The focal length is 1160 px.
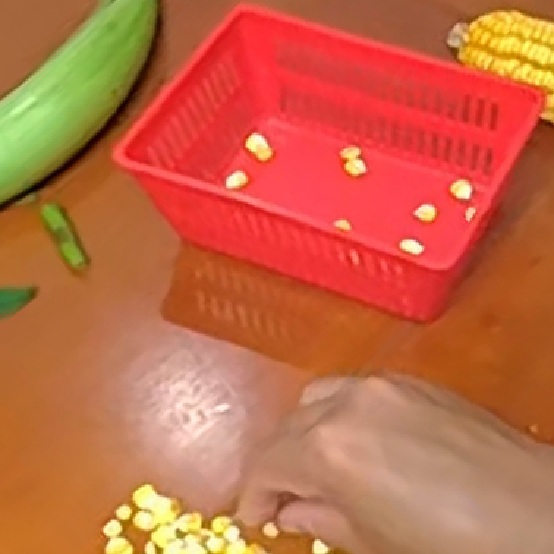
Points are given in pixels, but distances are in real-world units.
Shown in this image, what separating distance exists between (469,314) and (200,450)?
129mm

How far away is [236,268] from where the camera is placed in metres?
0.527

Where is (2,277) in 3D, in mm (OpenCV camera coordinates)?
(-123, 1, 542)

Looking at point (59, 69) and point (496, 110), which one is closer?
point (496, 110)

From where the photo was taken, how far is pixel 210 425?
478 millimetres

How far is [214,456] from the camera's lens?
0.468 m

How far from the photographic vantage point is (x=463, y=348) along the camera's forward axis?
0.490 meters

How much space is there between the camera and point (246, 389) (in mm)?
488

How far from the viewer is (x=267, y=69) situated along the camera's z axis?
570 millimetres

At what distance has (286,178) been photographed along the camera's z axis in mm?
566

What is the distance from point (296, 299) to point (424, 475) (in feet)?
0.541

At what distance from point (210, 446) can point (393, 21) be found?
0.966ft

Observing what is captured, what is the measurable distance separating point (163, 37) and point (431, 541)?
37.5 centimetres

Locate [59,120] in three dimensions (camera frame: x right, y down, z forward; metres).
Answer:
(-0.102, -0.073, 0.569)

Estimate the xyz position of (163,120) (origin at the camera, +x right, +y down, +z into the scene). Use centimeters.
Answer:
(-4.9, -6.9, 52.7)

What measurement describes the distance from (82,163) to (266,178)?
0.290ft

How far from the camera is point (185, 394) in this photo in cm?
49.1

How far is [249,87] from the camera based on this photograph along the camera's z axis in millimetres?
573

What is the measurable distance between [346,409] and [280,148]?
226 millimetres

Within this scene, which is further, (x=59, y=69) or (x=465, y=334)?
(x=59, y=69)
